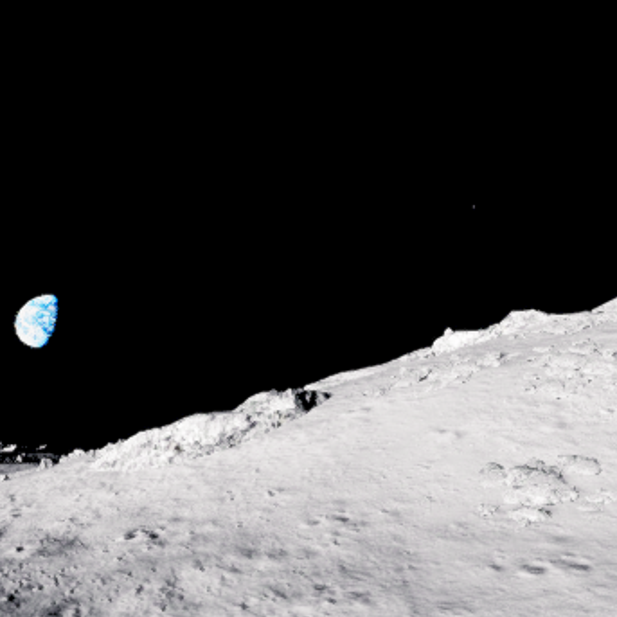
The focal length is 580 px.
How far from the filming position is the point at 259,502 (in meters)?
24.7

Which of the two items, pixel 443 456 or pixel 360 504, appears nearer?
pixel 360 504

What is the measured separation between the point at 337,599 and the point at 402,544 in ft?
11.5

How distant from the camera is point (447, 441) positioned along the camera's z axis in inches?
1037

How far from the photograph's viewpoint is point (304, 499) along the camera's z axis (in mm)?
24024

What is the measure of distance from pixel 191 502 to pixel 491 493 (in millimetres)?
13739

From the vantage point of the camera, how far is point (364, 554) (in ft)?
58.5

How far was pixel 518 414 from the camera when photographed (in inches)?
1065

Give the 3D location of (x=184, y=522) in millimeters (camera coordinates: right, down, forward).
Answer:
(-4949, 8925, 24189)

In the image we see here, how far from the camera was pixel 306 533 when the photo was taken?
67.1ft

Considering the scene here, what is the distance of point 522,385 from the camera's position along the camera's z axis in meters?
30.6

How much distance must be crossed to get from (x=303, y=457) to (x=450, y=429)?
7771 mm

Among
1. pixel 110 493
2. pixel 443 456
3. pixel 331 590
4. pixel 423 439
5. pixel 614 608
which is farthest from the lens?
pixel 110 493

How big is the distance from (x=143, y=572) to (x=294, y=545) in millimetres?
4991

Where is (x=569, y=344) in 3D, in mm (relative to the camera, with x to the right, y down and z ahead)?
(17077, 2497, 35731)

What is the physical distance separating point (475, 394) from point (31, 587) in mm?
22316

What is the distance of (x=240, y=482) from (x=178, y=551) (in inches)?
300

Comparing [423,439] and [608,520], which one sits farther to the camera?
[423,439]

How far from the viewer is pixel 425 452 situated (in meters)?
25.8

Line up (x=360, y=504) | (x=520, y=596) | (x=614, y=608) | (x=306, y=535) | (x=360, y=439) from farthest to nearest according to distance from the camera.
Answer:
(x=360, y=439), (x=360, y=504), (x=306, y=535), (x=520, y=596), (x=614, y=608)

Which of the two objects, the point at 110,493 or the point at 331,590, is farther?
the point at 110,493

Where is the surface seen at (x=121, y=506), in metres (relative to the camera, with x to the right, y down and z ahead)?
(-8.88, 9.76, 28.91)

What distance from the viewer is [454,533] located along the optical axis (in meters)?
18.0
